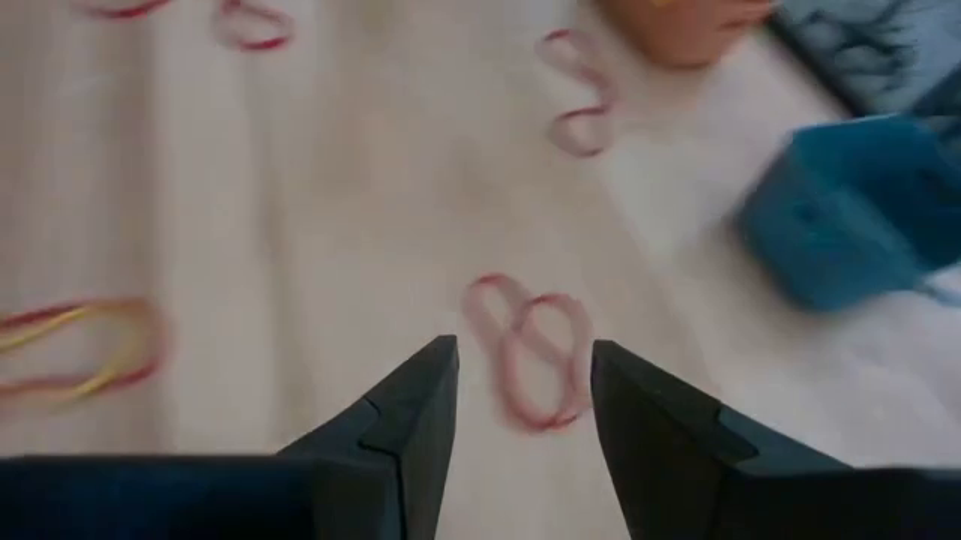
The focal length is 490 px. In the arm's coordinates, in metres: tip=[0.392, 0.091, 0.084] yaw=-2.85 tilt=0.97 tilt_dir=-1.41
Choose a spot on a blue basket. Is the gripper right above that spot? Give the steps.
Blue basket: pixel (865, 173)
Spot straight below the gripper: (464, 459)
Offset right in the image ≈ 0.287 m
Offset up in the image ≈ 0.209 m
Image right, in the arm's axes = (cos(yaw), sin(yaw)) = (cos(-2.85), sin(-2.85)) = (-0.958, -0.287)
Image up, in the arm's axes = (-sin(yaw), cos(yaw)) = (0.287, -0.958)
Move = offset right × image right + offset up × image up = 0.287 × (-0.958, -0.287) + 0.209 × (0.287, -0.958) = (-0.215, -0.283) m
Target = tip + move = (0.392, 0.091) + (-0.215, -0.283) = (0.177, -0.192) m
Length of the move = √((-0.215)² + (-0.283)²) = 0.355 m
Lined up (within 0.02 m)? 0.355 ≥ 0.02, so no
